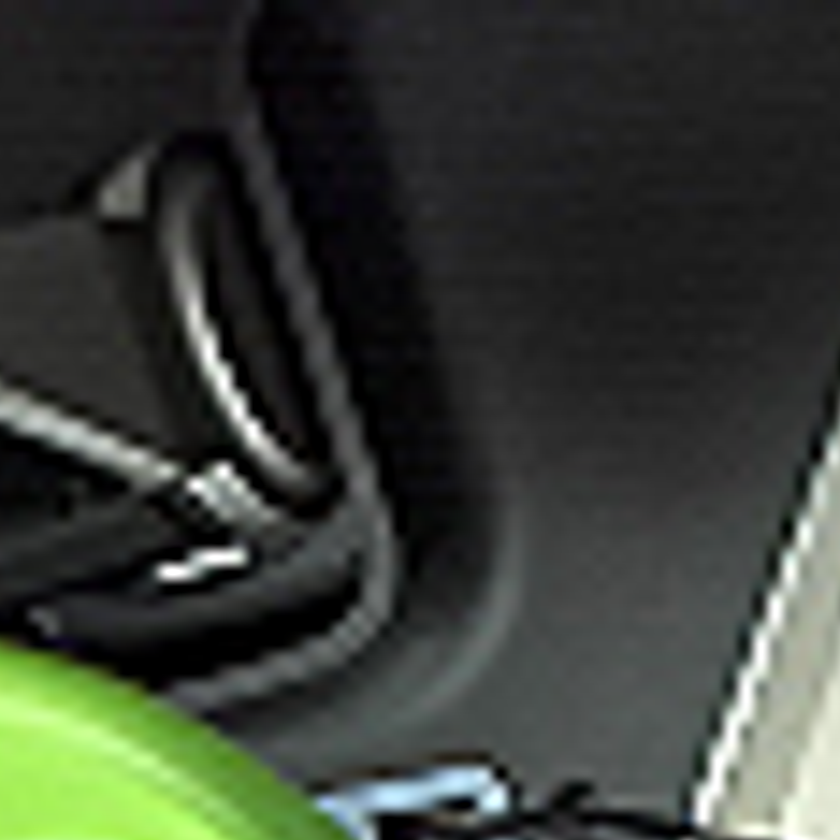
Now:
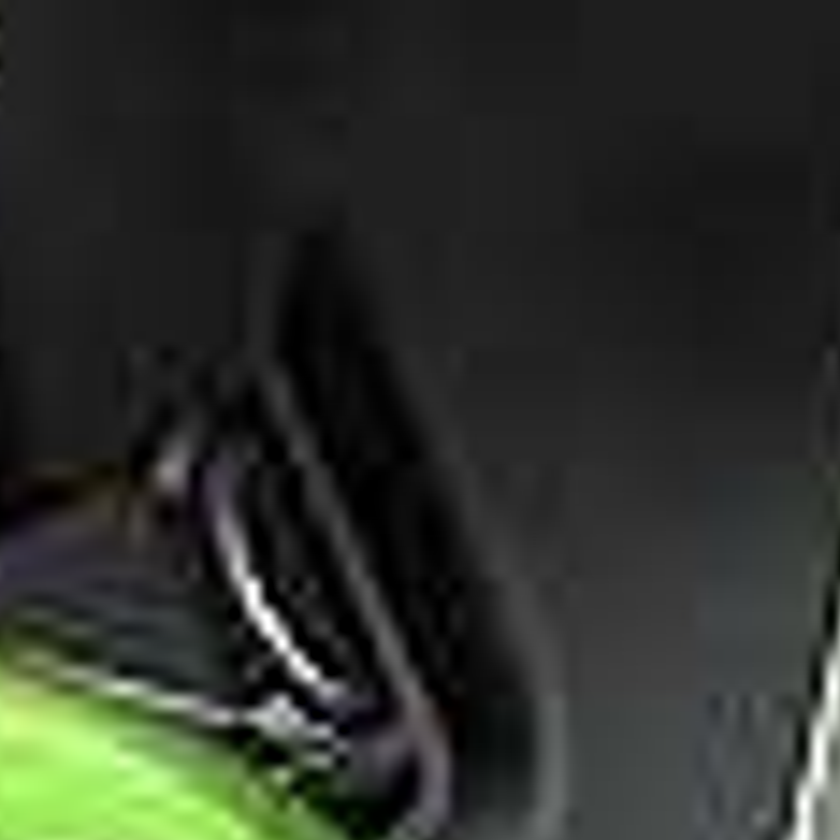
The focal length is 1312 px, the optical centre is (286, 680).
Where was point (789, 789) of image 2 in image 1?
[753, 607]
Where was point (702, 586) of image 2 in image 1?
[687, 384]
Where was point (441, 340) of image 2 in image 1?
[427, 88]
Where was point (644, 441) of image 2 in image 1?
[642, 219]
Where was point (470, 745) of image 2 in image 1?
[423, 535]
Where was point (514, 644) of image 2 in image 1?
[476, 436]
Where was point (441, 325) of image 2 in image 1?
[429, 71]
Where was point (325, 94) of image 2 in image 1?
out of view
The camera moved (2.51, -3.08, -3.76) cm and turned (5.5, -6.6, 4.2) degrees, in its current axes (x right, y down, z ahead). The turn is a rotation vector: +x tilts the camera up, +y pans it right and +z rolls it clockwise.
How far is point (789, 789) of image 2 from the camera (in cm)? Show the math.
Match in image 1: (753, 607)
Lens distortion: small
Without the rotation = (753, 607) rotated by (-5.5, 6.6, -4.2) degrees = (928, 691)
Parallax in x = 928 − 789 = 139 px
Pixels from centre = 928 − 286 = 642 px
Depth = (focal length × move right − pixels from centre × move ahead) ÷ parallax = (1312 × 2.51 − 642 × (-3.76)) ÷ 139 = (3293.12 − (-2413.92)) ÷ 139 = 5707.04 ÷ 139 = 41.1 cm
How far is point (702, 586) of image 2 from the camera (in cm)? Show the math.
Match in image 1: (687, 384)
Lens distortion: small
Without the rotation = (687, 384) rotated by (-5.5, 6.6, -4.2) degrees = (831, 470)
Parallax in x = 831 − 702 = 129 px
Pixels from centre = 831 − 286 = 545 px
Depth = (focal length × move right − pixels from centre × move ahead) ÷ parallax = (1312 × 2.51 − 545 × (-3.76)) ÷ 129 = (3293.12 − (-2049.2)) ÷ 129 = 5342.32 ÷ 129 = 41.4 cm
